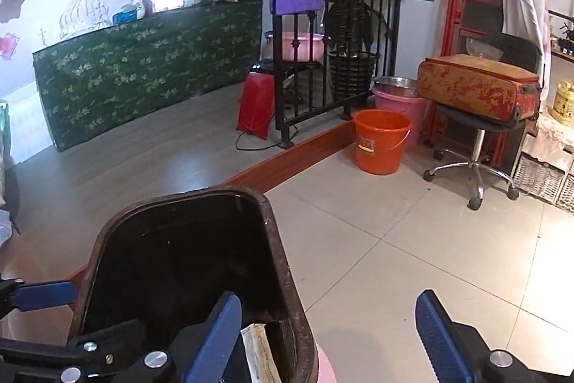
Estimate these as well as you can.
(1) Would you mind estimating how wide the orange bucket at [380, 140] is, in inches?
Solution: roughly 10.0in
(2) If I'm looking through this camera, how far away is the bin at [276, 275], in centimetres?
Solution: roughly 25.7cm
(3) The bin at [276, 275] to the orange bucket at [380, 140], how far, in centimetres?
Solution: roughly 126.7cm
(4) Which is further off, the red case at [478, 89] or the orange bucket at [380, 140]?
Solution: the orange bucket
